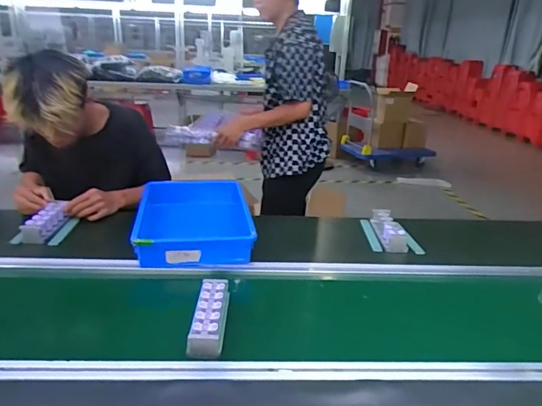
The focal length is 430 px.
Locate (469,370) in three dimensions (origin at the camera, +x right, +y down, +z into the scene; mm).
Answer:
(344, 291, 753)

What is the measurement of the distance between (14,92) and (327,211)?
162.6 centimetres

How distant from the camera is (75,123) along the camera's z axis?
49.43 inches

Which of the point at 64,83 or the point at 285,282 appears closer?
the point at 285,282

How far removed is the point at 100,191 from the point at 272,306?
0.676 metres

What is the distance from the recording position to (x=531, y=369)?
31.03 inches

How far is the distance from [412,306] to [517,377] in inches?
10.82

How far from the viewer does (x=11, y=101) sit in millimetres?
1217

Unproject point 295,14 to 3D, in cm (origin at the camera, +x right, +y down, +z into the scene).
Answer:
(9.7, -75.3, 173.0)

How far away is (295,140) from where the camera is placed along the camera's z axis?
1.736m

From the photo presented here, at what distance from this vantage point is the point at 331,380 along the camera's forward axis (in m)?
0.705

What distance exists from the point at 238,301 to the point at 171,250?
20.7 centimetres

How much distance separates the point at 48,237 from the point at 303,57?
109.7 cm

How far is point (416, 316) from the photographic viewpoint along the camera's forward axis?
0.977 metres

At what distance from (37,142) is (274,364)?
107.3cm

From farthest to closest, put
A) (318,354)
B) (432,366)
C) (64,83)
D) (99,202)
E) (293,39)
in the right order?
(293,39), (99,202), (64,83), (318,354), (432,366)

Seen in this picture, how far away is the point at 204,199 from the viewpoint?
1378mm

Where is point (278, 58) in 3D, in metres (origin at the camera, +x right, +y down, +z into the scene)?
(0.031, -0.564, 1.692)

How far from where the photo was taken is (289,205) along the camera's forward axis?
5.862 feet

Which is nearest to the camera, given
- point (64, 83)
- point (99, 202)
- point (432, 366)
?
point (432, 366)

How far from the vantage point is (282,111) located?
1.730 m

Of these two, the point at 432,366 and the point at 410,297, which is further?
the point at 410,297

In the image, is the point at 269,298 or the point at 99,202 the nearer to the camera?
the point at 269,298
